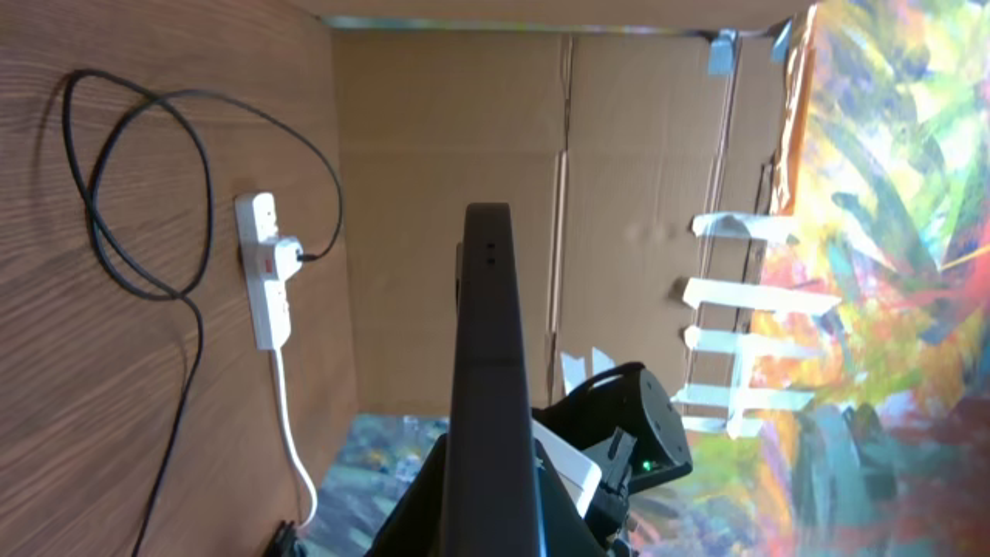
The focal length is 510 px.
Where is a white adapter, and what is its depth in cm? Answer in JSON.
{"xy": [269, 252], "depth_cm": 62.2}
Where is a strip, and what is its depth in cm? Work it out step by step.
Position in the image: (720, 293)
Edge pixels: (684, 293), (840, 301)
Apparent size = sqrt((840 - 684)^2 + (301 - 293)^2) = 156 px
True size ≈ 34.6 cm
Distance from the camera = focal length * true size / apparent size = 510 * 34.6 / 156 = 113.1 cm
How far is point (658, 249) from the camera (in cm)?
103.1
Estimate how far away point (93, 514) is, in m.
0.41
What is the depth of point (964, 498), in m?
1.22
